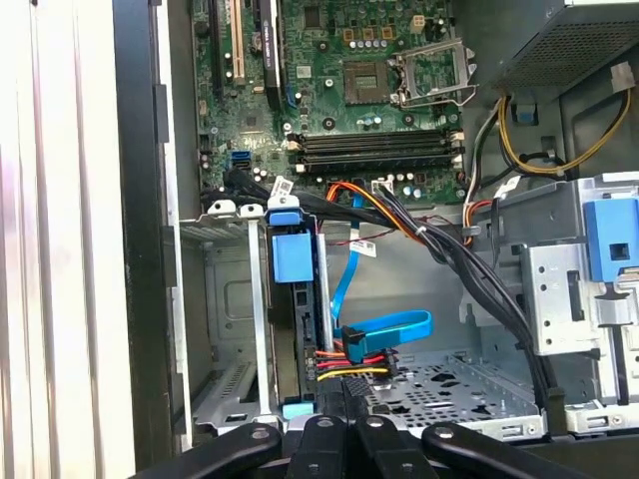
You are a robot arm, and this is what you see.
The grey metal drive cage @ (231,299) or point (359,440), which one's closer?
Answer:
point (359,440)
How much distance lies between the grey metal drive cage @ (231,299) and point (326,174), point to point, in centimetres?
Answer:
14.7 cm
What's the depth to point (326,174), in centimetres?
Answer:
36.3 cm
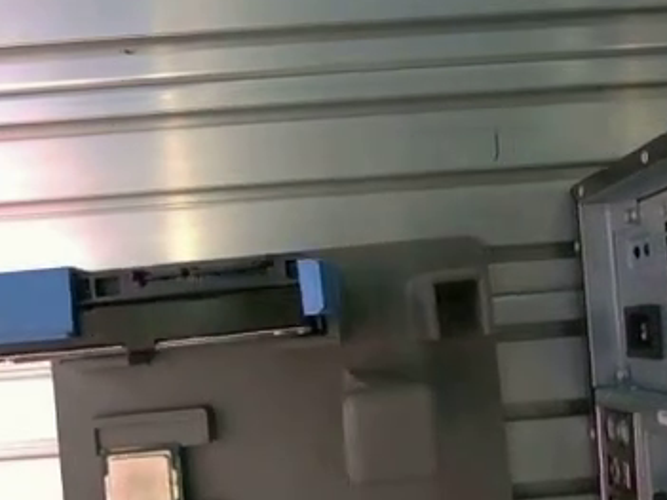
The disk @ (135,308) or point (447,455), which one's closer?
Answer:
the disk @ (135,308)
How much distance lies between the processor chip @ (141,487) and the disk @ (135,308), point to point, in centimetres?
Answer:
15.8 cm
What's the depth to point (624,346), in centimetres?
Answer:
35.7 cm
